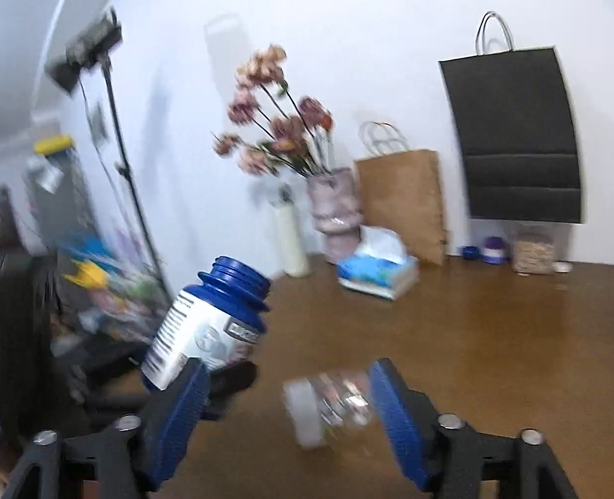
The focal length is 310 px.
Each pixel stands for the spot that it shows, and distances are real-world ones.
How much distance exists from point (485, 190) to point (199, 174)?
106.1 cm

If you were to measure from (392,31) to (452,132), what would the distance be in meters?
0.291

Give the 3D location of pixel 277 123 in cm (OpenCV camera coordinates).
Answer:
(-6.2, -28.3, 63.8)

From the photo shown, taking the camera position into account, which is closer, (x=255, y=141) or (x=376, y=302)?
(x=376, y=302)

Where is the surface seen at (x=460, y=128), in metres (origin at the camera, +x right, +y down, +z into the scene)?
(0.300, -0.241, 0.508)

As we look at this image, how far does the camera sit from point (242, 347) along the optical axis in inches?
6.81

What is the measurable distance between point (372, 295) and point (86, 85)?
8.240ft

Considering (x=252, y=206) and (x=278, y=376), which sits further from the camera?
(x=252, y=206)

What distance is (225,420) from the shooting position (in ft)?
1.127

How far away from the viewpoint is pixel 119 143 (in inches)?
33.03

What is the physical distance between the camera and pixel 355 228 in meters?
0.773

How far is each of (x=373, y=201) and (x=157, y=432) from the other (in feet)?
2.424

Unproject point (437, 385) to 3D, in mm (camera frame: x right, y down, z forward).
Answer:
(168, 166, 329)

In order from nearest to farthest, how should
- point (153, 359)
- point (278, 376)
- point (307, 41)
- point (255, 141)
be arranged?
point (153, 359), point (278, 376), point (307, 41), point (255, 141)

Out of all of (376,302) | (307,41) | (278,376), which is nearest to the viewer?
(278,376)

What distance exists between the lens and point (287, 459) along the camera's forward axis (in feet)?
0.887

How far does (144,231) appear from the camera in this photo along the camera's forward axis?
3.043ft

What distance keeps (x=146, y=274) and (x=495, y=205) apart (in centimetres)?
187.7

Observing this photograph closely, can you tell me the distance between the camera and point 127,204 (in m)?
1.737

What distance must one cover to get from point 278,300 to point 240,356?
19.90 inches

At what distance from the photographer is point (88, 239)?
2.192m

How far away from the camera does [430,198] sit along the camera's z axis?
0.650 m
